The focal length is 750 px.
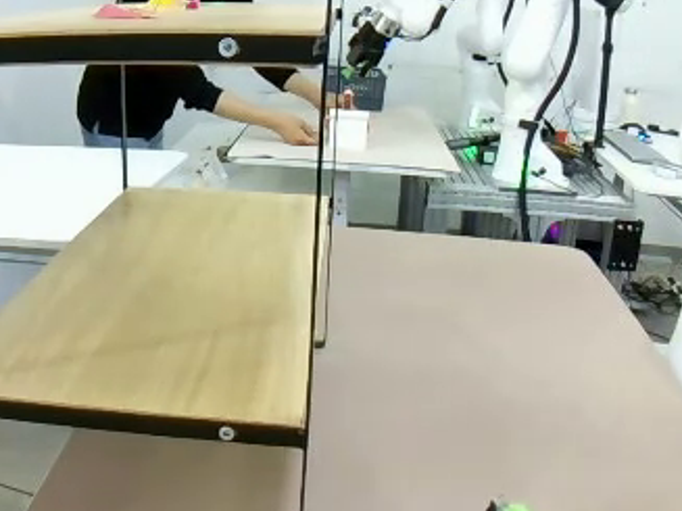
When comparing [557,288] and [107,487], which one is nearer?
[107,487]

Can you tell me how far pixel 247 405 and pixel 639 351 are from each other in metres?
0.611

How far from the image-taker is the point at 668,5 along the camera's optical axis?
339.3 centimetres

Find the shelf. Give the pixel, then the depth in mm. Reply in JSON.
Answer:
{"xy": [155, 297], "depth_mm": 473}

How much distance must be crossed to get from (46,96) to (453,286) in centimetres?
220.4

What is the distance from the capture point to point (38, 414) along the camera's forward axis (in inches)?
13.74

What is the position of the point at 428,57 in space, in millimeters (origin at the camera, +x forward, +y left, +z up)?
(3383, -416, 911)

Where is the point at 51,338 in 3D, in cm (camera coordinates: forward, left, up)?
(40.9, 16.6, -4.7)

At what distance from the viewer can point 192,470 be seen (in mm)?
568

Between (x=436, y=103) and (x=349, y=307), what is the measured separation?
272.4 cm

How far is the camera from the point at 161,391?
367 millimetres

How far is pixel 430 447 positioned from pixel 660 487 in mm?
204

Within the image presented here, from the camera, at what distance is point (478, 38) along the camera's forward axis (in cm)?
261.3

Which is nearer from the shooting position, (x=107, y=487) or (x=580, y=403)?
(x=107, y=487)

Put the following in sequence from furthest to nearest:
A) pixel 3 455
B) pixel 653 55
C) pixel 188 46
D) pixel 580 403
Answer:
pixel 653 55 → pixel 3 455 → pixel 580 403 → pixel 188 46

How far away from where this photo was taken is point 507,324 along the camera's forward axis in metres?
0.864

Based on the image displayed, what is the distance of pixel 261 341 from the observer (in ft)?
1.404

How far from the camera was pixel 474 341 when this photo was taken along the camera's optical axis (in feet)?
2.684
